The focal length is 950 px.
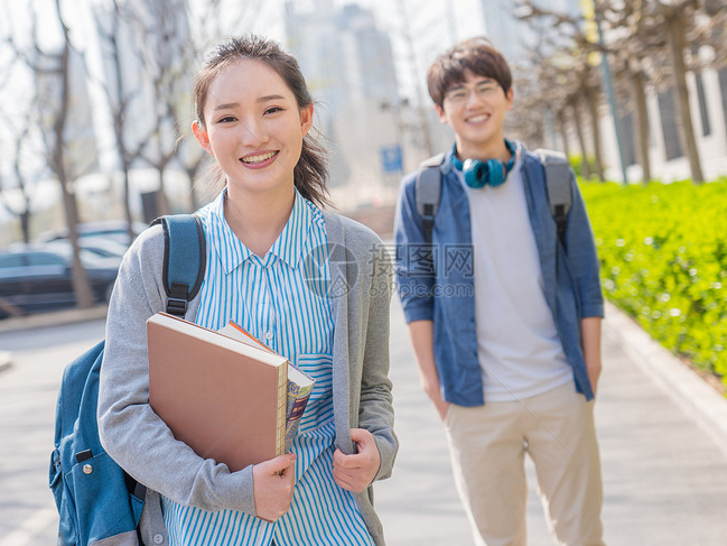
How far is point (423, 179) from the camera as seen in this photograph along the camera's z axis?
325cm

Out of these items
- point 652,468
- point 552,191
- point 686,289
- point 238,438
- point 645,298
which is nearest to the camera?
point 238,438

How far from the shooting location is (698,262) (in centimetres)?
581

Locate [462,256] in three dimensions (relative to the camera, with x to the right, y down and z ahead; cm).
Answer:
(33, -6, 316)

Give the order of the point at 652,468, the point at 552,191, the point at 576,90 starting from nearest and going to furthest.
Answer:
the point at 552,191 < the point at 652,468 < the point at 576,90

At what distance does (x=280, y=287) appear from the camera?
2.02m

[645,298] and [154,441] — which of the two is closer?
[154,441]

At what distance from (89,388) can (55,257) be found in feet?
72.7

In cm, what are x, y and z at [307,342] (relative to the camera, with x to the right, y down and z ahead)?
(-12, 15, 200)

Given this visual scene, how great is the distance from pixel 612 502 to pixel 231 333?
11.2 ft

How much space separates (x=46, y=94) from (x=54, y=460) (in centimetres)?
3569

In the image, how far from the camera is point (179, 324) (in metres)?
1.79

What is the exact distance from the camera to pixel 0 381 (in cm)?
1301

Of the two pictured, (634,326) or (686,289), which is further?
(634,326)

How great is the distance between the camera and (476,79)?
3.28 meters

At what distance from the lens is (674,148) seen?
32069 millimetres

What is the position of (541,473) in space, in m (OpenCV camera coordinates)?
(0.60, 0.68, 3.21)

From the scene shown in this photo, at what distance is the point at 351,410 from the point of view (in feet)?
6.54

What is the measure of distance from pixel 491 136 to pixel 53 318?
19.3m

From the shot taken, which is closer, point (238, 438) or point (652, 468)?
point (238, 438)

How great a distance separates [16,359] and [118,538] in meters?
14.7

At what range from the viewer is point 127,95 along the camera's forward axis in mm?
25420

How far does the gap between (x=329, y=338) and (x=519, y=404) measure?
4.19 feet
